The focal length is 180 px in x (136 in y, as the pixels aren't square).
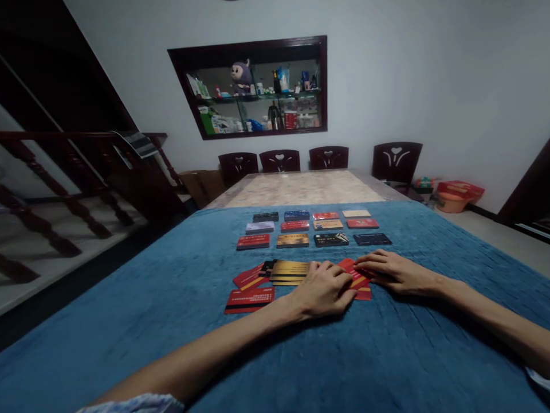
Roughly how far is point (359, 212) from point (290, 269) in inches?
15.30

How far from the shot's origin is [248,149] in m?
2.044

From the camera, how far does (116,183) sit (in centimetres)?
157.7

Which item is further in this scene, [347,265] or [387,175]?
[387,175]

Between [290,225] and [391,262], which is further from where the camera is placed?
[290,225]

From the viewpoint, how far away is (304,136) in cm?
182.7

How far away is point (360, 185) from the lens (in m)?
0.961

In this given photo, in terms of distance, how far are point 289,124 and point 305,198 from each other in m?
1.455

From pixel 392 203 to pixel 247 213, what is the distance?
59.5cm

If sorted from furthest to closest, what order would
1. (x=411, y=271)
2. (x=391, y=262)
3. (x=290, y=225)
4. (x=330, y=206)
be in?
(x=330, y=206) → (x=290, y=225) → (x=391, y=262) → (x=411, y=271)

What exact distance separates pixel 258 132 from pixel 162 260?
6.196ft

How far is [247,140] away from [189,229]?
172.3 centimetres

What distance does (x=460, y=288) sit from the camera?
245 mm

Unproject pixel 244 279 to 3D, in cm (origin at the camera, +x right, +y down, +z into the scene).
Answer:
(-6.2, 20.4, 38.8)

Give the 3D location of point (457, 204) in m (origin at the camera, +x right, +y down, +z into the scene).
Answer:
(1.913, -0.031, 1.669)

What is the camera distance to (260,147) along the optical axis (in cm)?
195.4

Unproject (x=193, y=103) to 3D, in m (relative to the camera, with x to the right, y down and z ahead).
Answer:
(-0.751, -1.279, 1.795)

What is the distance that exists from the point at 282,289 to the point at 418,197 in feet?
5.781

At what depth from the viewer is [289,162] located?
1886mm

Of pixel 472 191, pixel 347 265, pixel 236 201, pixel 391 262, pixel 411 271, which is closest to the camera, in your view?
pixel 411 271

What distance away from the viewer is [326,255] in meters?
0.426

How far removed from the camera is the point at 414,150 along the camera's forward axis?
1.544m
